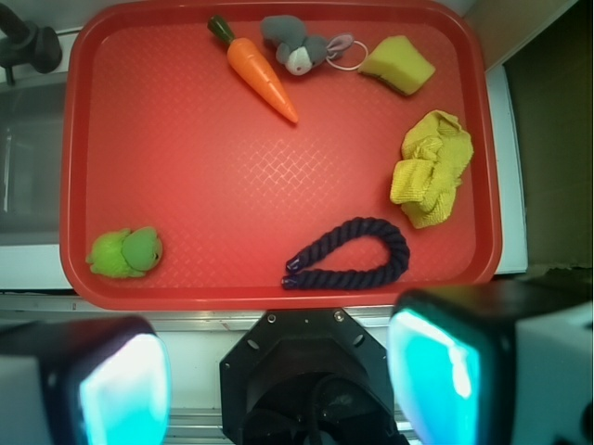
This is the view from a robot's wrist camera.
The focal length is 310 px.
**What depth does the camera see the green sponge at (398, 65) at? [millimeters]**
I'd estimate 271 mm.

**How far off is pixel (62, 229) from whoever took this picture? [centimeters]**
It's 26.9 cm away.

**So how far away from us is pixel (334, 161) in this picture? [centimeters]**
The camera is 29.2 cm from pixel (334, 161).

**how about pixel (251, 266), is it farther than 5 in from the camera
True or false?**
true

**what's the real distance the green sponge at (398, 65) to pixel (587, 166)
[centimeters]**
~18.2 cm

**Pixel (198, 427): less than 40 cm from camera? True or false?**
true

